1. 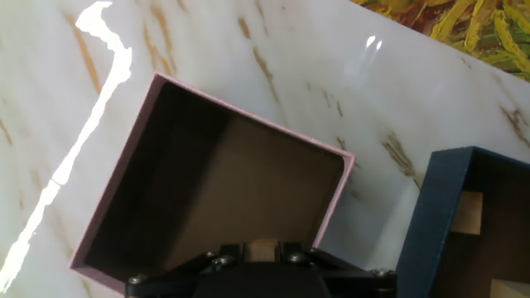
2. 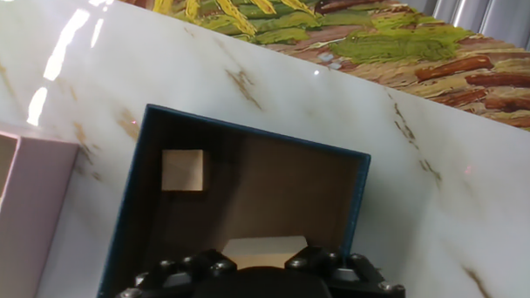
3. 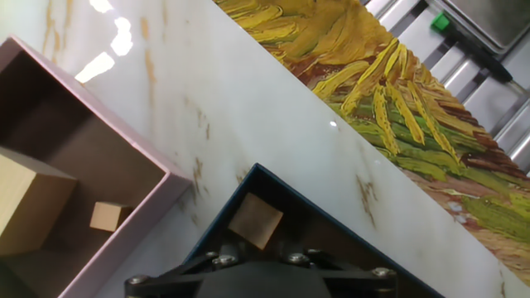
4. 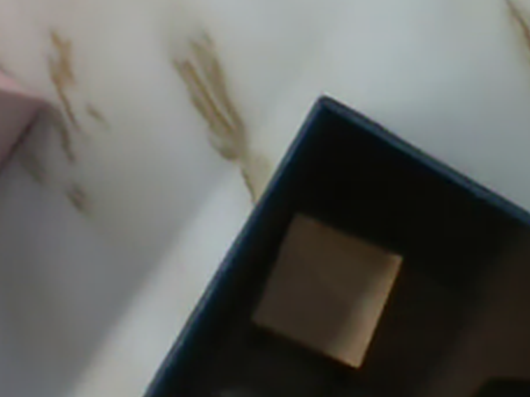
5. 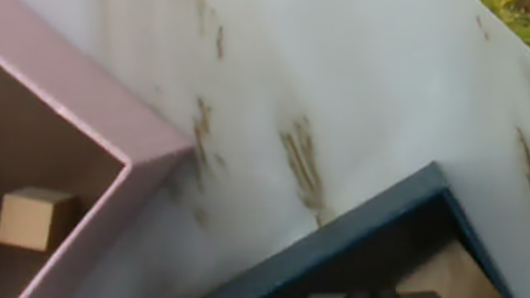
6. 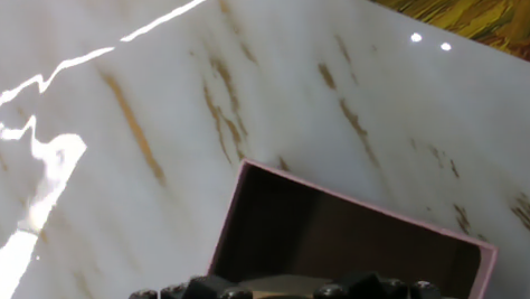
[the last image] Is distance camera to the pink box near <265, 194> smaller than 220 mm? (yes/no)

no

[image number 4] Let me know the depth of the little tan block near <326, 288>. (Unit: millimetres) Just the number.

272

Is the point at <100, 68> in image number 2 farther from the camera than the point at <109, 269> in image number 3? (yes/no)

yes

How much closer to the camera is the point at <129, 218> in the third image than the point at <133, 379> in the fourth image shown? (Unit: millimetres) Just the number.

80

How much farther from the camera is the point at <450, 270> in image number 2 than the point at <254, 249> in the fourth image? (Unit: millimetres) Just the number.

41

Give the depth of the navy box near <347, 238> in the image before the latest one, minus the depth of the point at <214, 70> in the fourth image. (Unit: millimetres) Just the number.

-41

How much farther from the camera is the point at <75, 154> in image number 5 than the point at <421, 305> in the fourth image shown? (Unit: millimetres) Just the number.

45

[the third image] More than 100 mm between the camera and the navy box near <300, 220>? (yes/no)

yes

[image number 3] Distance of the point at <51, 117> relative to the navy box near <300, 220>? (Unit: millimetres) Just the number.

222

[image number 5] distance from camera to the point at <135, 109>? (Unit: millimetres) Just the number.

321

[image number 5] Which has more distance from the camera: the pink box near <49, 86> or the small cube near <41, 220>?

small cube

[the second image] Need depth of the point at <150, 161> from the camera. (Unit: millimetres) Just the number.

278

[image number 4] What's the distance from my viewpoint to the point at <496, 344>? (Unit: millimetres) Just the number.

294

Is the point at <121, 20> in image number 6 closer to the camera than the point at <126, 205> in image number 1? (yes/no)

no

